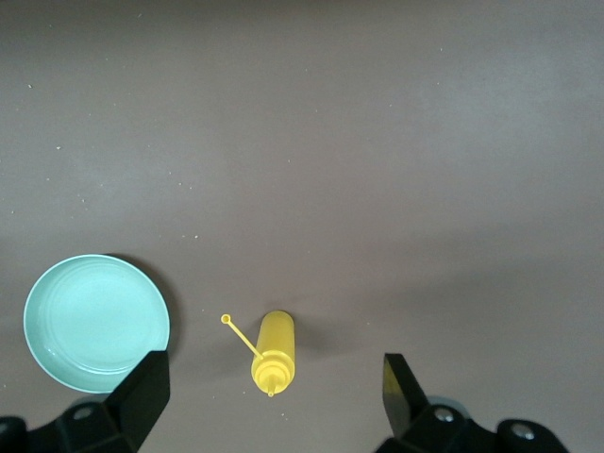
How far from the camera would you say the surface at (208, 284) is? (in mm) Just the number.
526
distance camera the surface at (448, 176)
(in mm) Just the number.
520
i need the depth for the surface at (515, 383)
(in mm) Just the number.
553
Let me check the distance from the surface at (175, 25) to the surface at (289, 68). (in mm) Just the number.
164
Give the depth of the surface at (259, 413) relative to the camera. (in mm) Just the number.
548
